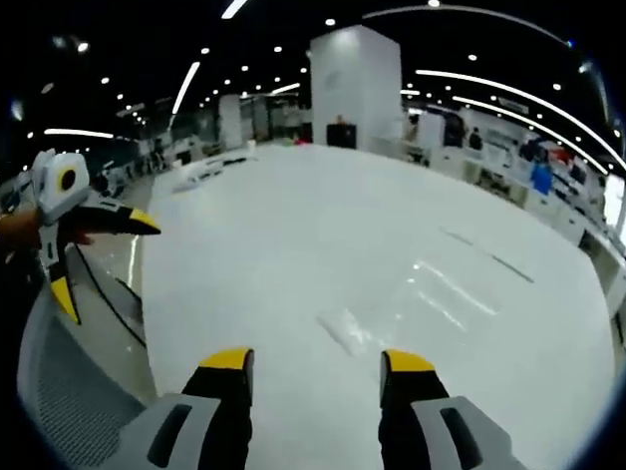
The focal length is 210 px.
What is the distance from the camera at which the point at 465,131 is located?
3.213 meters

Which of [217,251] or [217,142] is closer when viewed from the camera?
[217,251]

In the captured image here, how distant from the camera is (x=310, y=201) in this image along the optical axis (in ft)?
1.807

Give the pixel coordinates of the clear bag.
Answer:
(346, 331)

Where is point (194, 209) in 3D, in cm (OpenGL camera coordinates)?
(-34.9, 8.1, -55.3)

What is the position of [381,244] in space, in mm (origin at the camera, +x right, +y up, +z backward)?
(124, -17, -370)

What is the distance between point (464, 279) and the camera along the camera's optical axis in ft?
0.911

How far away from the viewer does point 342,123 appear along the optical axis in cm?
242.8

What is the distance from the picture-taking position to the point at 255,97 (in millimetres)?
4180

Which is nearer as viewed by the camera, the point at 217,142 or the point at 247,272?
the point at 247,272

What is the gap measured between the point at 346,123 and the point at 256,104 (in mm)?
3034

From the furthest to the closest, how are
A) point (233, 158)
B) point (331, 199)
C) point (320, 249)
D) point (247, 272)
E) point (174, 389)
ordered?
point (233, 158), point (331, 199), point (320, 249), point (247, 272), point (174, 389)

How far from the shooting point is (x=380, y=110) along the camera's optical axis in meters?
2.367

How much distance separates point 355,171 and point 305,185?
270mm

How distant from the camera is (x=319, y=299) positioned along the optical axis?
267 millimetres

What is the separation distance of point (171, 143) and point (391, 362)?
5372 millimetres

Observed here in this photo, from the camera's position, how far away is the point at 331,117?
256.8cm

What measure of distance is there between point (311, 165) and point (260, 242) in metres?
0.631
